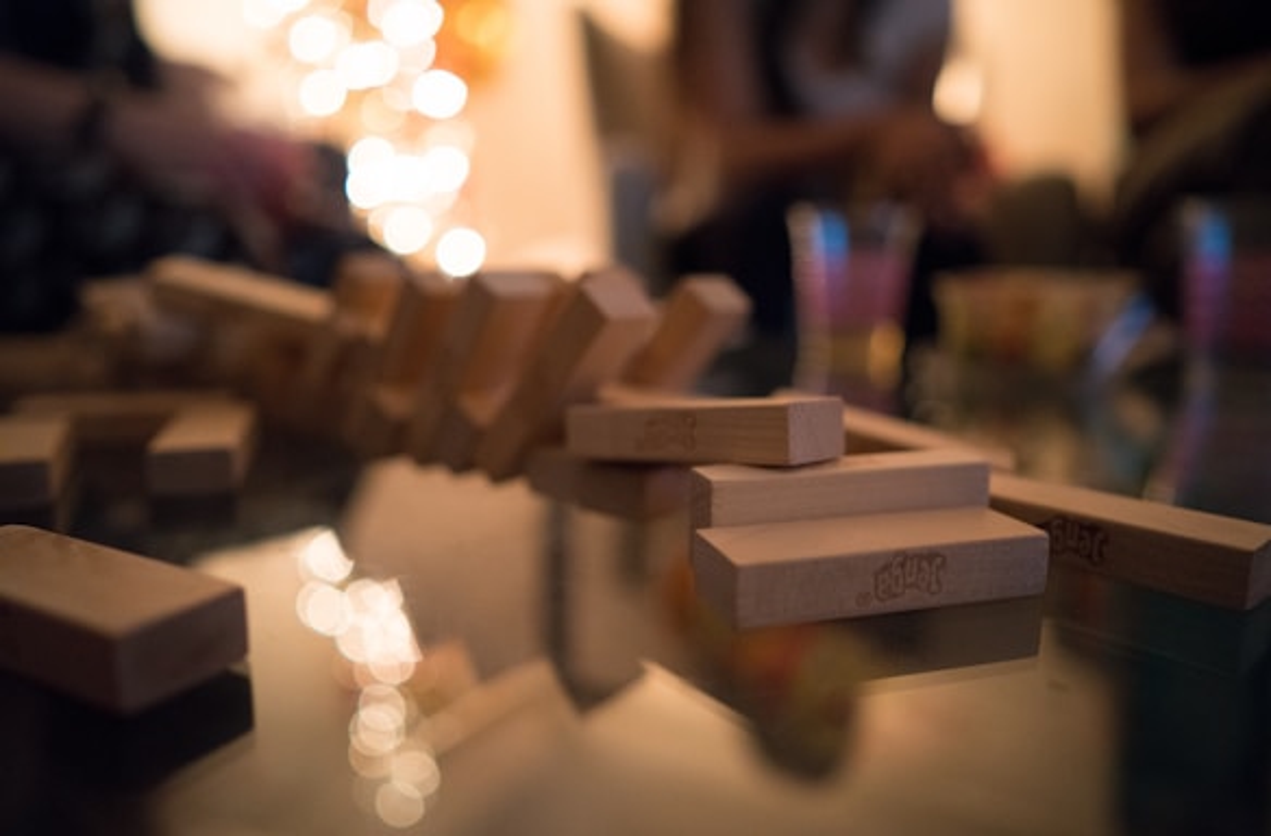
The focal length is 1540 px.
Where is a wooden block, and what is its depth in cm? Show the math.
Position in the image: (867, 564)
Opposite edges: (697, 573), (1045, 551)
Span in pixels = √((1045 − 697)² + (573 − 551)²) = 349 px
Physical span ≈ 7.5 cm
Depth = focal length × physical span ÷ span in pixels = 1540 × 7.5 ÷ 349 = 33.1 cm
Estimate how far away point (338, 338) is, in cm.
46.6
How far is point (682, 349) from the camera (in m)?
0.439
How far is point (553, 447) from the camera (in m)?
0.412
